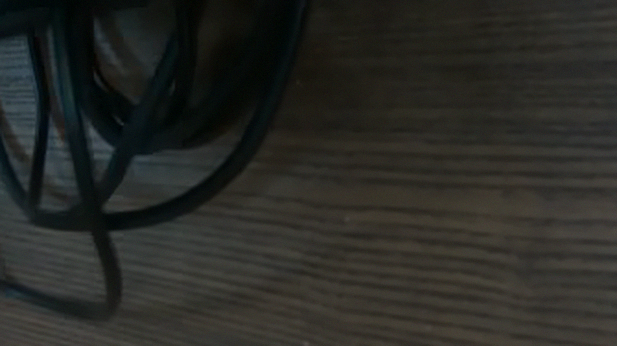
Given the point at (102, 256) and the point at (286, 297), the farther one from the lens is the point at (102, 256).
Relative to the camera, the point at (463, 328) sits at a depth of 12.4 centimetres.
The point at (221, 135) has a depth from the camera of 14.5 centimetres.
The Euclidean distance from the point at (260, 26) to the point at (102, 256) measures 8.2 centimetres.
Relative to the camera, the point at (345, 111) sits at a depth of 13.0 centimetres.
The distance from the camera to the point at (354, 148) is 13.0 centimetres.
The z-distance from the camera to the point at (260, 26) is 13.4 centimetres.
